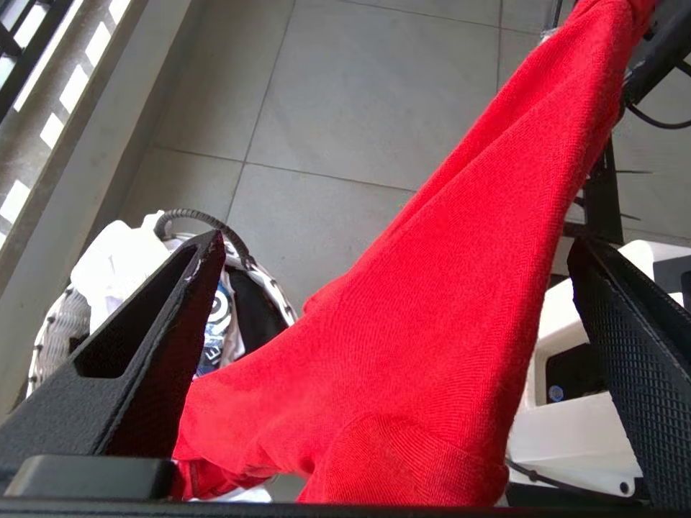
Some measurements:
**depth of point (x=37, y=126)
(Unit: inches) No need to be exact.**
33 in.

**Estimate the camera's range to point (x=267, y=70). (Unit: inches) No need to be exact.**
49 in.

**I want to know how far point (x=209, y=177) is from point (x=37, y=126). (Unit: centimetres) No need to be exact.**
37 cm.

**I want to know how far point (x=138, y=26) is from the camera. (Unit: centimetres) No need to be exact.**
101 cm.

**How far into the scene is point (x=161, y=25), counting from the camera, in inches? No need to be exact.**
44 in.

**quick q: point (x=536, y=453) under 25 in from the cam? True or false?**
True.

